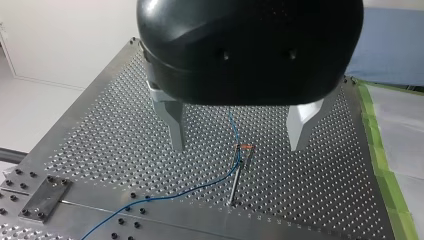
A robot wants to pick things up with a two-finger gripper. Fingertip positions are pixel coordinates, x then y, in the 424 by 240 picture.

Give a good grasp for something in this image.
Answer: [[228, 182], [242, 185]]

